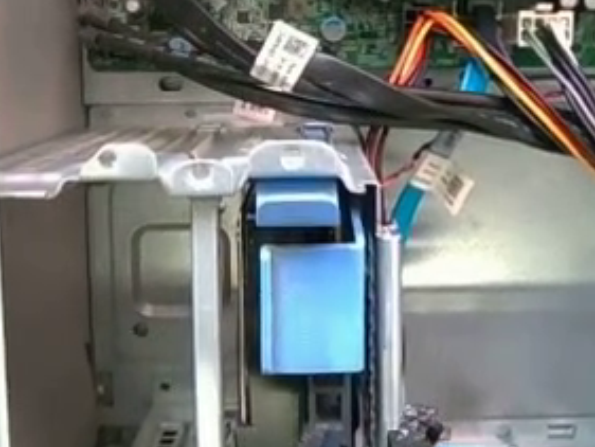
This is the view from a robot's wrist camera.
What distance is the bare-metal drive cage at (168, 174) from the camera at? Roughly is fine.
166 millimetres

Looking at this photo, what's the depth of the disk at (297, 287)? Roughly is fine.
171 millimetres

Please give distance of the disk at (297, 287) from the bare-metal drive cage at (168, 174). Roughly is fine.
34 millimetres

For the log: distance between point (517, 367) and point (333, 376)? Roughly is fine.
183 millimetres

